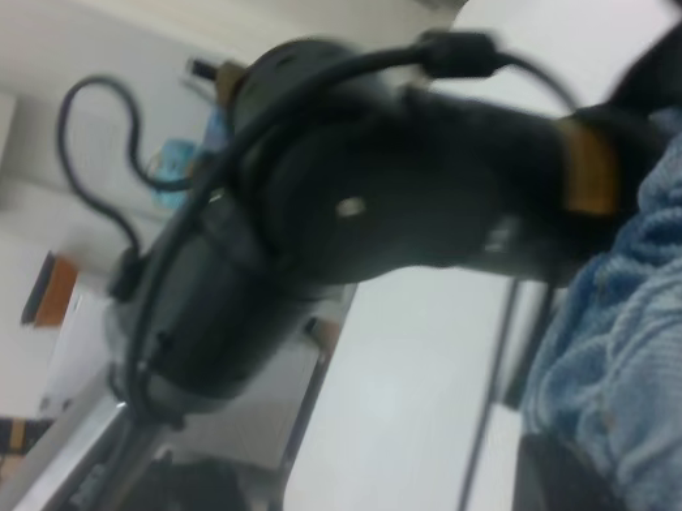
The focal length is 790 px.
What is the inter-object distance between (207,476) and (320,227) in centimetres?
273.2

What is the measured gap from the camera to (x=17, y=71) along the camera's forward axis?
9.142 ft

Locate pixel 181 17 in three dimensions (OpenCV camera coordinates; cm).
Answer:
(-17.2, -25.8, 86.6)

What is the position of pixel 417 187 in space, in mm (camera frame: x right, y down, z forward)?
(24, -21, 249)

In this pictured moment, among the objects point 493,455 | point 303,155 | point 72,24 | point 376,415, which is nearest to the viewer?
point 303,155

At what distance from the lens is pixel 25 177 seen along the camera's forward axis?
2.909m

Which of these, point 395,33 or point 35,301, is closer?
point 395,33

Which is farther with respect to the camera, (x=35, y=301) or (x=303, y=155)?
(x=35, y=301)

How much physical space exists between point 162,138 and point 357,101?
9.241 feet

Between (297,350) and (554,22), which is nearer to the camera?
(554,22)

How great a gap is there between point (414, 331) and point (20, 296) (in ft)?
8.748

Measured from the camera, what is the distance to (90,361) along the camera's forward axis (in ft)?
9.778

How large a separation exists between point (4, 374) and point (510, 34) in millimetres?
2882

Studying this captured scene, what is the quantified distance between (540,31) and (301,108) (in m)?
0.471

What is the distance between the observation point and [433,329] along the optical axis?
0.659m

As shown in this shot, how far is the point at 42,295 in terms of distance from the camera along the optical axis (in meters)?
3.017

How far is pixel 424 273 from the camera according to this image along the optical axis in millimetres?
708

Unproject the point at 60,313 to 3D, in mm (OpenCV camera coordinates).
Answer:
(-1091, 226, 3058)

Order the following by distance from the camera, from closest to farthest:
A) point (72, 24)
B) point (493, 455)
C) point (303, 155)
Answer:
point (303, 155) < point (493, 455) < point (72, 24)

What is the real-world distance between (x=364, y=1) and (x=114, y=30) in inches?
84.23

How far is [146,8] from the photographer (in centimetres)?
85.5

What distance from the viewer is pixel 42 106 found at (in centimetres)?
284.1

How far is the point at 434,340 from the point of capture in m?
0.654
